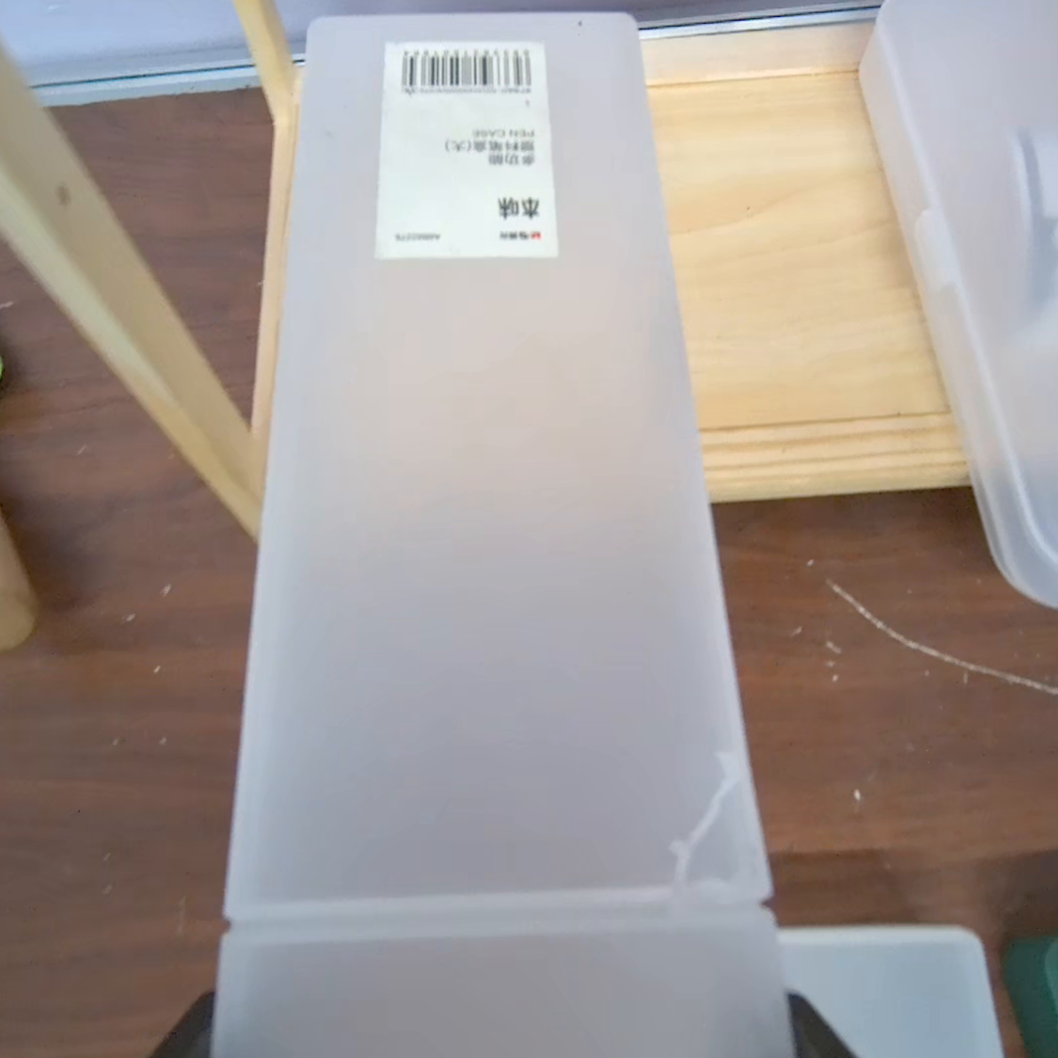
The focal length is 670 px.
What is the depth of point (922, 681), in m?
0.210
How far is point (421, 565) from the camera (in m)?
0.103
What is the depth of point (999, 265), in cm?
20.5
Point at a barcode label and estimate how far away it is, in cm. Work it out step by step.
Pixel: (459, 71)
Opposite edges: (400, 71), (531, 69)
Apparent size = √((531 − 400)² + (71 − 69)²) = 131 px
Real size ≈ 2.7 cm
Distance = focal length × real size / apparent size = 670 × 2.7 / 131 = 13.8 cm
